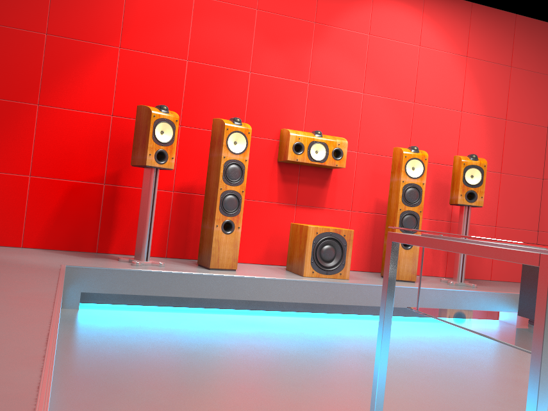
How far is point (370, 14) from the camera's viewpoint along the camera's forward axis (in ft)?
15.7

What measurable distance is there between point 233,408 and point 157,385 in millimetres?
331

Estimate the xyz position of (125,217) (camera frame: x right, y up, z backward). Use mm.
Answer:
(-1086, -89, -4169)

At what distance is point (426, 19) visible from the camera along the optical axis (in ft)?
16.3

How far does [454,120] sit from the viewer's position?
5087 millimetres

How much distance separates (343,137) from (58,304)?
10.1ft

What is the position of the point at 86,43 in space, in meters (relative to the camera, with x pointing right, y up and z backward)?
(-1.34, 1.15, -4.04)

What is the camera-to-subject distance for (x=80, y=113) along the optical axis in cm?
404

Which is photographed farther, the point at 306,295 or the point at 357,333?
the point at 306,295

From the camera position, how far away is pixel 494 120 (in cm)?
524

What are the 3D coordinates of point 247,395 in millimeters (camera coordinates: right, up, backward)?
(-98, -709, -2131)

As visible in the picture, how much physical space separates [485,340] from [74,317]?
8.31ft

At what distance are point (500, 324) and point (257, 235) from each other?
3183mm

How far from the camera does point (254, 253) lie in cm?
450

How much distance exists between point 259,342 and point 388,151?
8.08ft

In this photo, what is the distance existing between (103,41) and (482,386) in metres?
3.31

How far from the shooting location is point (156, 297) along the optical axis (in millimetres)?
3675

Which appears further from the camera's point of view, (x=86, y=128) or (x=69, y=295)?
(x=86, y=128)

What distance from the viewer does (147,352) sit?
8.41 feet

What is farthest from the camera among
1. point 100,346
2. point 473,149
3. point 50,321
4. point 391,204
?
point 473,149

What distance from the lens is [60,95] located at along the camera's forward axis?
400 centimetres

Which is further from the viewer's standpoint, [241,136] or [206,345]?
[241,136]

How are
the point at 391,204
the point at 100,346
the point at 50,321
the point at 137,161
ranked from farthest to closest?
1. the point at 391,204
2. the point at 137,161
3. the point at 100,346
4. the point at 50,321
